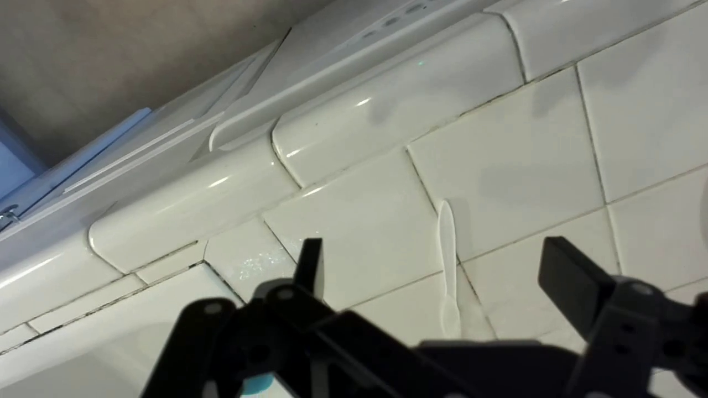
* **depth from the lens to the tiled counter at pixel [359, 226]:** 29.3 cm
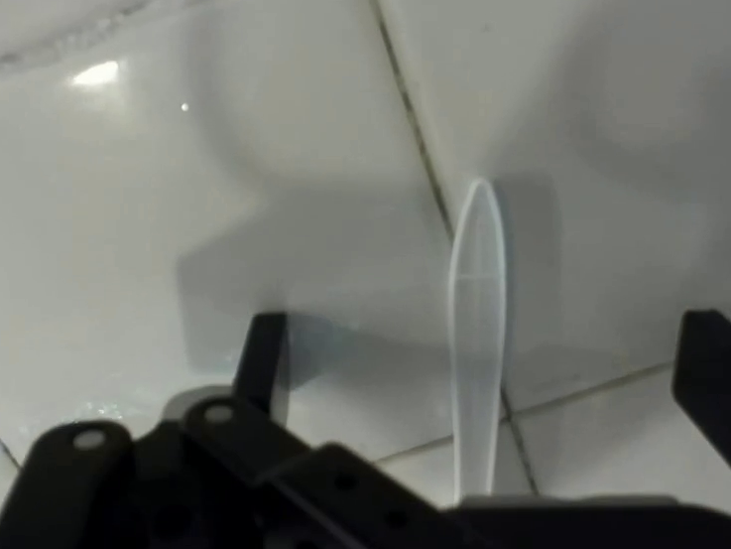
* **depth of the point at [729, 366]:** 14.1 cm
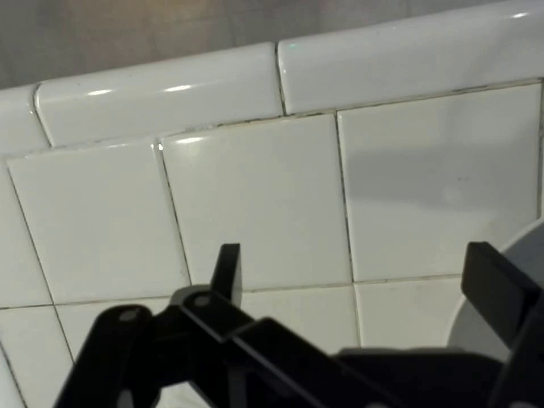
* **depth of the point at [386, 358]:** 9.4 cm
